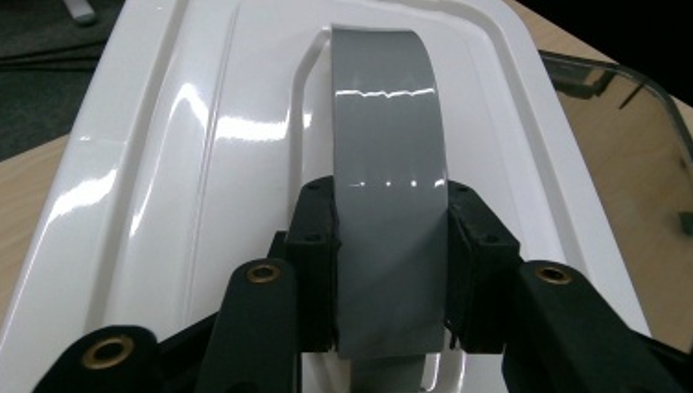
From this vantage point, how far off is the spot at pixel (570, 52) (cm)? Estimated at 49.8 cm.
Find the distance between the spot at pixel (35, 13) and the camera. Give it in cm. 142.1 cm or so.
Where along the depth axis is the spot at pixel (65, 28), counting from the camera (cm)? That's 139.1 cm.
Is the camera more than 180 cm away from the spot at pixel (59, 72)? no
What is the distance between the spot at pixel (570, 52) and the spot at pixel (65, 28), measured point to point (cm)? Best guess: 159.9 cm.
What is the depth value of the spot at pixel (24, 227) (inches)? I'd say 12.3 in.
